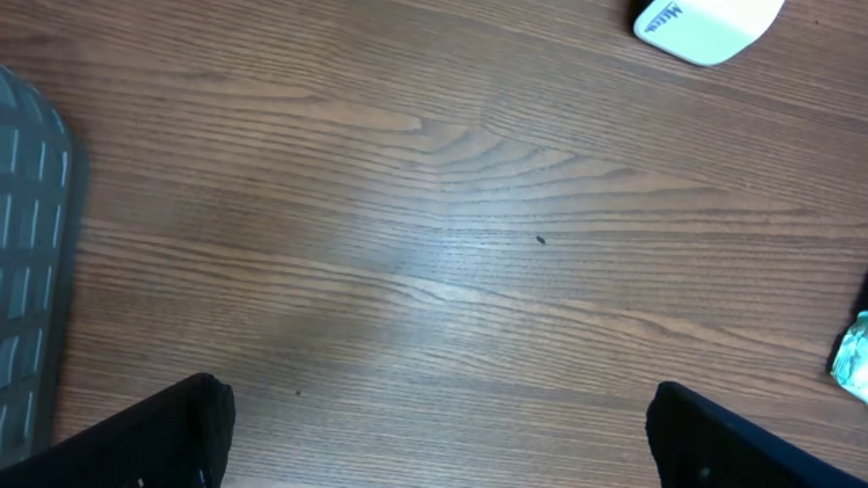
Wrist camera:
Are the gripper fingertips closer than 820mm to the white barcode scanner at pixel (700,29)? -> yes
